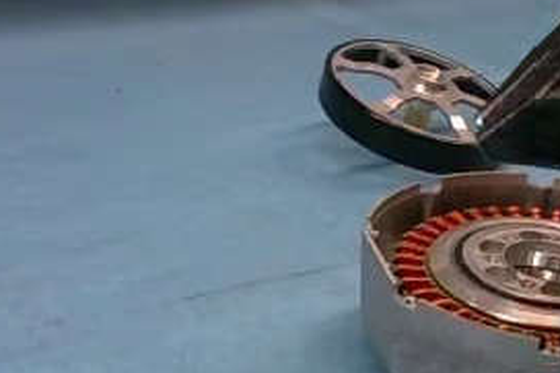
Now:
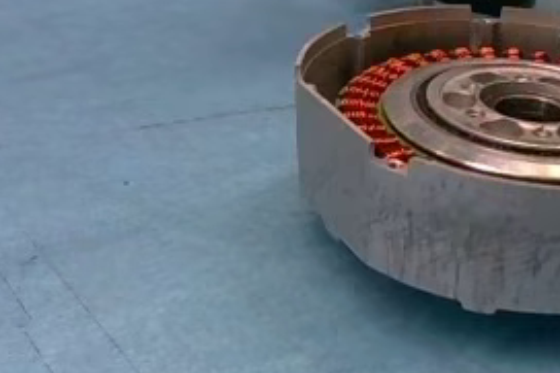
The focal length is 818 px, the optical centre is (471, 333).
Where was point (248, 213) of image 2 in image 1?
out of view
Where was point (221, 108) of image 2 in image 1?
[252, 275]
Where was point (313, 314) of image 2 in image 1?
out of view
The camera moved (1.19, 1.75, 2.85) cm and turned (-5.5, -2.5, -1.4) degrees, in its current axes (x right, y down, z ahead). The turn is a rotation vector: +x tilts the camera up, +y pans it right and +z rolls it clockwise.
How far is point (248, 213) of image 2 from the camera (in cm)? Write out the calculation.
Match in image 1: out of view, so can't triangulate
Depth by eye ≈ 17.5 cm
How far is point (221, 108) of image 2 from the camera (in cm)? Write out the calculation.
Match in image 1: (252, 275)
Lens distortion: small
Corrected for the turn = (252, 275) rotated by (5.5, 2.5, 1.4) degrees = (290, 191)
Shift in y = 191 - 108 = 83 px
Pixels from centre = 191 - 333 = -142 px
Depth = (focal length × move down - pixels from centre × move ahead) / shift = (818 × 1.75 - (-142) × 2.85) / 83 = (1431.5 - (-404.7)) / 83 = 1836.2 / 83 = 22.1 cm
